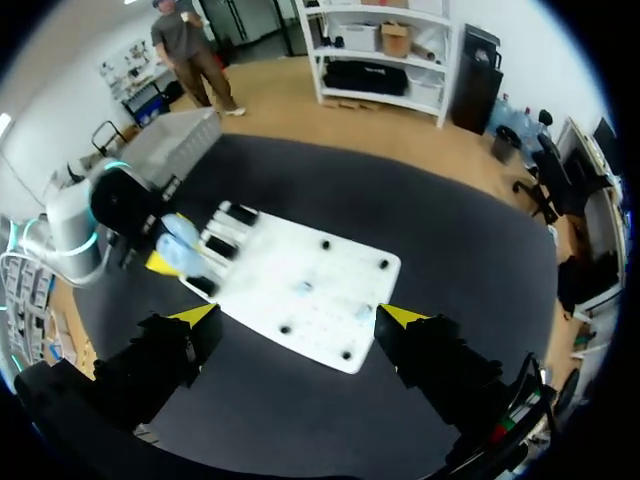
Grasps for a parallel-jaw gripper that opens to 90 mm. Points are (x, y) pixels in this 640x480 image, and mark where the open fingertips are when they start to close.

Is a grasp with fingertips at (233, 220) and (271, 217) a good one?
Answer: No

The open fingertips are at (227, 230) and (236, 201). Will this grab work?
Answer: Yes

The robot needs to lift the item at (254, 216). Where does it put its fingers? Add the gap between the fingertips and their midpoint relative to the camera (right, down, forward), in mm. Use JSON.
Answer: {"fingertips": [[238, 229], [251, 206]], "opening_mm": 43, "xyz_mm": [-96, -25, 320]}

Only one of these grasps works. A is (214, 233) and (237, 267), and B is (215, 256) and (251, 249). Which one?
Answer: A

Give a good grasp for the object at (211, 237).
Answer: [[218, 263], [230, 237]]

